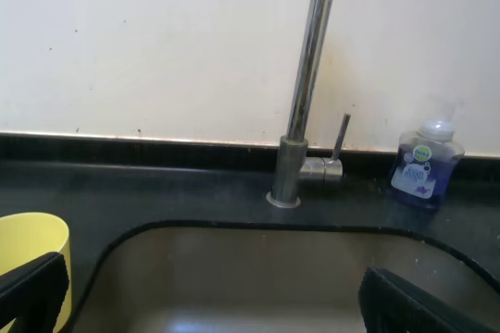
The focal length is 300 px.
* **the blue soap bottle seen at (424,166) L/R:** Right
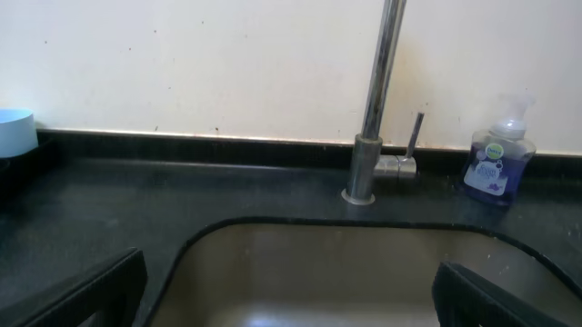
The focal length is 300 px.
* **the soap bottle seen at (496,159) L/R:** Right
